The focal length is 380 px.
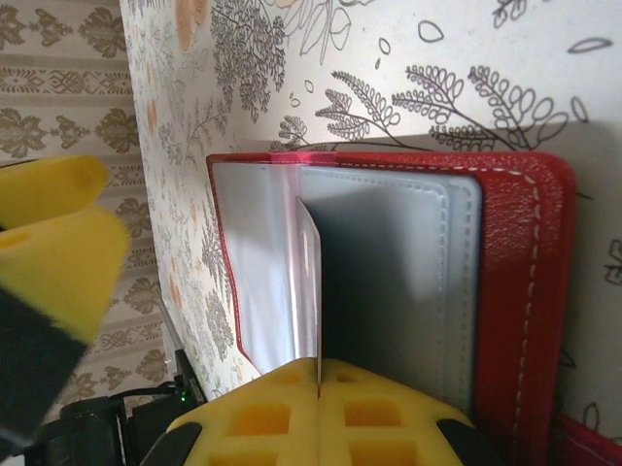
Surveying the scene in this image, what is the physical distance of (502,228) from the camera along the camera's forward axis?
6.1 cm

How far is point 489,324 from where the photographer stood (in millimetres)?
66

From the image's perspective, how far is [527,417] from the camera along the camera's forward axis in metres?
0.063

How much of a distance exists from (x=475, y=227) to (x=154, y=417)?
406 millimetres

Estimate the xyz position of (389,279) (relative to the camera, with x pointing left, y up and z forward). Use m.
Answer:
(-0.017, -0.011, 0.087)

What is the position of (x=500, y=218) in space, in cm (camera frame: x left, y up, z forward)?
(-3.0, 0.2, 6.1)

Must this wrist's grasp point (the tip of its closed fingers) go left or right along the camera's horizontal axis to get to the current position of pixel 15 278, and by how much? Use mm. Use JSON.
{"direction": "left", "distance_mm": 76}

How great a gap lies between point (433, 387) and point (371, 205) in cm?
4.2

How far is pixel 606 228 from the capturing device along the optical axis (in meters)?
0.051

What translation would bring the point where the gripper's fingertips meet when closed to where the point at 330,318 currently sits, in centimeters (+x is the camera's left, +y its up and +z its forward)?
(-0.4, 1.0, 2.0)

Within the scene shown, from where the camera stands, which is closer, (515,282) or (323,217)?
(515,282)

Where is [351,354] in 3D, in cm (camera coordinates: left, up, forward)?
(-1.0, -3.4, 10.6)

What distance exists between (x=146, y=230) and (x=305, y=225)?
23.41 inches

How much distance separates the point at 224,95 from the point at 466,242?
0.150 metres

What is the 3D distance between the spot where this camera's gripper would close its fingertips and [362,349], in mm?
15

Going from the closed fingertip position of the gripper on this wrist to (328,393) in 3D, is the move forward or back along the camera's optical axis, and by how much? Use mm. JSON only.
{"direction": "back", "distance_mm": 21}

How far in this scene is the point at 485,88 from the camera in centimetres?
6.3

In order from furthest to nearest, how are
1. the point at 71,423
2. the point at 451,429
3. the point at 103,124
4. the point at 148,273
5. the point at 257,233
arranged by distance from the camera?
1. the point at 148,273
2. the point at 103,124
3. the point at 71,423
4. the point at 257,233
5. the point at 451,429

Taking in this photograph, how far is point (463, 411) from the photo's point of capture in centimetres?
7.3

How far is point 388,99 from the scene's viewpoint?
8.4cm

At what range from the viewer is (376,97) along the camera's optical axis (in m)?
0.087

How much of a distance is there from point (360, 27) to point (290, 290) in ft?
0.291

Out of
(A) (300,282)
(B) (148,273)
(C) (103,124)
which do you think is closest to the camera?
(A) (300,282)

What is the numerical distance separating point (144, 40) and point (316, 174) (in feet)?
1.182

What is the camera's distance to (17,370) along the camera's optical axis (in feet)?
0.324

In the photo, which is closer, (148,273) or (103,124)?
(103,124)

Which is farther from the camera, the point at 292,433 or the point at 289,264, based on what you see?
the point at 289,264
